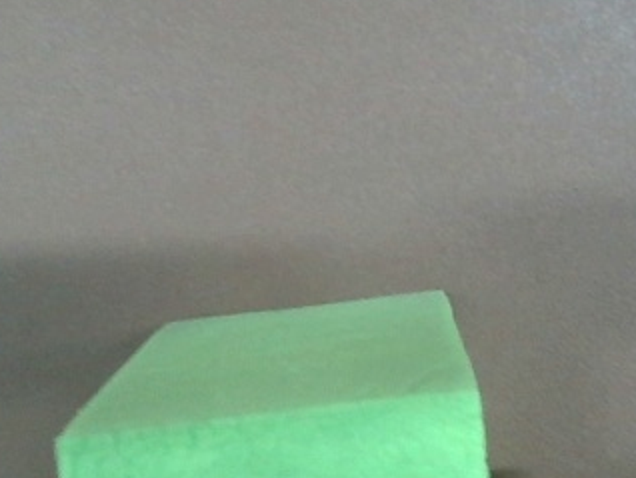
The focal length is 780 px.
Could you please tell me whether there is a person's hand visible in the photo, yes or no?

No, no hand is visible.

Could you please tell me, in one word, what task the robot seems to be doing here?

Grasping

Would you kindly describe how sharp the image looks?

Somewhat blurry and grainy

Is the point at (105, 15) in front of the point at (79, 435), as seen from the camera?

No.

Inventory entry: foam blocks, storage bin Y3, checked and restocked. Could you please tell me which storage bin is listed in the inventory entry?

Bin Y3

